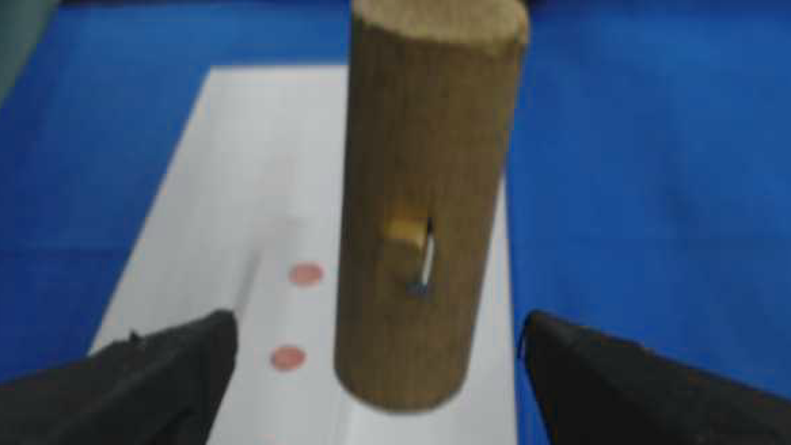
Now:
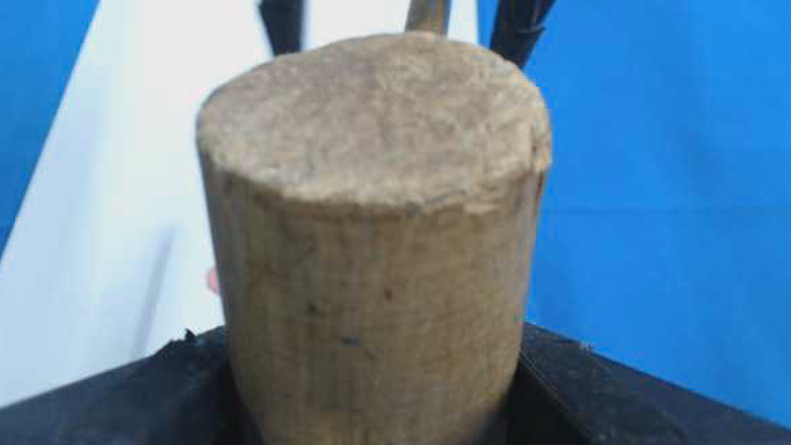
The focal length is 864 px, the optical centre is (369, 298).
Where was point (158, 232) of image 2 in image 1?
[246, 245]
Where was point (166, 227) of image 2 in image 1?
[253, 241]
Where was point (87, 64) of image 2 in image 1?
[189, 128]
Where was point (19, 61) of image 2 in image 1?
[134, 126]
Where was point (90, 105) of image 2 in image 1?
[192, 156]
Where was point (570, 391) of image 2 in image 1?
on the gripper
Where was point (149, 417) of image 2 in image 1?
on the gripper
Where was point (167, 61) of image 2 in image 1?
[253, 127]
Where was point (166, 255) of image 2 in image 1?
[253, 260]
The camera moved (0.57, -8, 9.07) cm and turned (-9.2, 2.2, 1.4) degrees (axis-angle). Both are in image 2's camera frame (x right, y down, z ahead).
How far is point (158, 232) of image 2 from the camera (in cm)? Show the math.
Match in image 1: (246, 245)
Lens distortion: small
Corrected for the turn = (246, 245) rotated by (9.2, -2.2, -1.4) degrees = (206, 106)
Parallax in y = 106 − 232 = -126 px
Pixels from centre = 106 − 298 = -192 px
Depth = (focal length × move down − pixels from centre × move ahead) / parallax = (864 × (-8) − (-192) × 9.07) / (-126) = (-6912 − (-1741.44)) / (-126) = -5170.56 / (-126) = 41.0 cm
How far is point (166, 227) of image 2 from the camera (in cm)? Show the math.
Match in image 1: (253, 241)
Lens distortion: small
Corrected for the turn = (253, 241) rotated by (9.2, -2.2, -1.4) degrees = (213, 102)
Parallax in y = 102 − 227 = -125 px
Pixels from centre = 102 − 298 = -196 px
Depth = (focal length × move down − pixels from centre × move ahead) / parallax = (864 × (-8) − (-196) × 9.07) / (-125) = (-6912 − (-1777.72)) / (-125) = -5134.28 / (-125) = 41.1 cm
